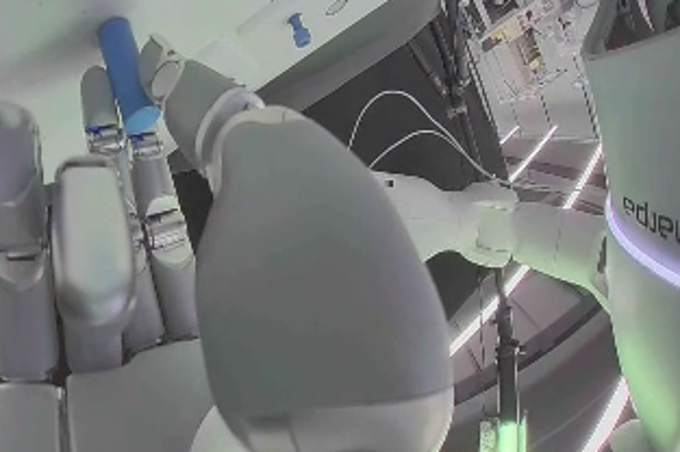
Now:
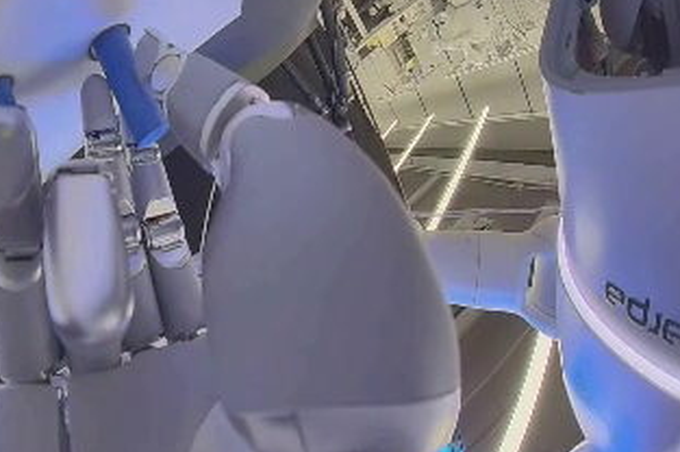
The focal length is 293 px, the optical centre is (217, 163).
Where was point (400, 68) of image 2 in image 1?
[524, 67]
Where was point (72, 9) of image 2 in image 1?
out of view
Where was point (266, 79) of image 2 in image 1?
[386, 58]
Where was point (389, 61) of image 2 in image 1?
[514, 58]
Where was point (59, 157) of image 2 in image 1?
[269, 78]
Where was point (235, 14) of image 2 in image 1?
[387, 0]
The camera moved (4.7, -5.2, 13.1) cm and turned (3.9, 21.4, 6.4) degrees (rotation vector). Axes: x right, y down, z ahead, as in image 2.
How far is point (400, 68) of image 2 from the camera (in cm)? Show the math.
In image 1: (524, 67)
Lens distortion: too large to triangulate
Depth by eye ≈ 303.1 cm
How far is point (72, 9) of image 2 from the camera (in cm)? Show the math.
In image 1: out of view, so can't triangulate
Depth by eye ≈ 9.5 cm
